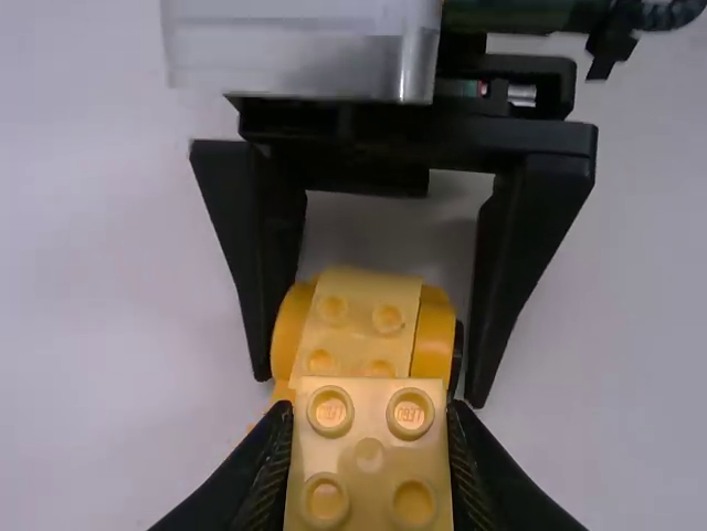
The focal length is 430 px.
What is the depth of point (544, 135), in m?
0.112
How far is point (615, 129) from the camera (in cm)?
20.9
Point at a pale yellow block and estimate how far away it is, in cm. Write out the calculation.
Location: (361, 320)
Edges: (305, 324), (413, 341)
Apparent size = √((413 - 305)² + (341 - 324)²) = 109 px
True size ≈ 3.1 cm
Depth = focal length × true size / apparent size = 430 × 3.1 / 109 = 12.2 cm
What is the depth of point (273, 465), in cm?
7.3
